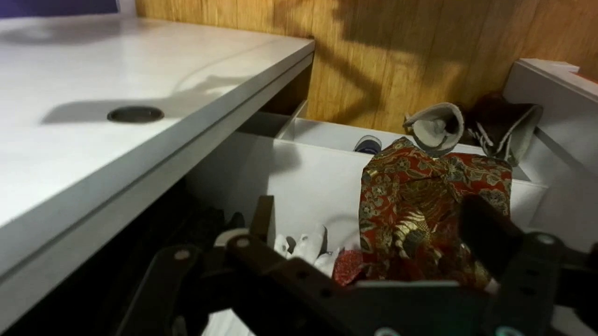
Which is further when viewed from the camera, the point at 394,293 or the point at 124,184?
the point at 124,184

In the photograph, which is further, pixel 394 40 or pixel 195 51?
pixel 394 40

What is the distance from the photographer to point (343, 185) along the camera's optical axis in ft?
3.153

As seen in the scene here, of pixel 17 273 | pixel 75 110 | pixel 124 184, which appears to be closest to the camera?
pixel 17 273

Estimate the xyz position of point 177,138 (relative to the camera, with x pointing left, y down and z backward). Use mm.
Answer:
(160, -41, -441)

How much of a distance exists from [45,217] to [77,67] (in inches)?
17.29

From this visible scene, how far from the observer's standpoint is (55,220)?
285 millimetres

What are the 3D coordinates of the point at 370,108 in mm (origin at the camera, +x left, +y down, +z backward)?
(-264, -240, -1305)

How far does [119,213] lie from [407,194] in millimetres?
693

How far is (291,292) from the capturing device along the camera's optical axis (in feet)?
0.280

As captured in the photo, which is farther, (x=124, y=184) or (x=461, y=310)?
(x=124, y=184)

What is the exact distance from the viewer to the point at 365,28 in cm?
119.4

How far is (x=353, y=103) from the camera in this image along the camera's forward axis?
1313mm

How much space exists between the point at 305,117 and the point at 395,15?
1.600 feet

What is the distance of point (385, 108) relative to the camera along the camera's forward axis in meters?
1.292

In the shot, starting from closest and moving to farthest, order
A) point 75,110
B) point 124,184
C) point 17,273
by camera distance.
point 17,273
point 124,184
point 75,110

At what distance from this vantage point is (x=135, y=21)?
3.879 feet

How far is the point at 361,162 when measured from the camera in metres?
0.918

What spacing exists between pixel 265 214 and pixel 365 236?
2.116 ft

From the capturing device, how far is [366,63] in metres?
1.242

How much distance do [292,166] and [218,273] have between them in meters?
0.862

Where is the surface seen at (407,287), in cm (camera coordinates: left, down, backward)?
(-3.0, 3.3, -9.7)

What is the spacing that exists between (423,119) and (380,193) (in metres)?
0.356
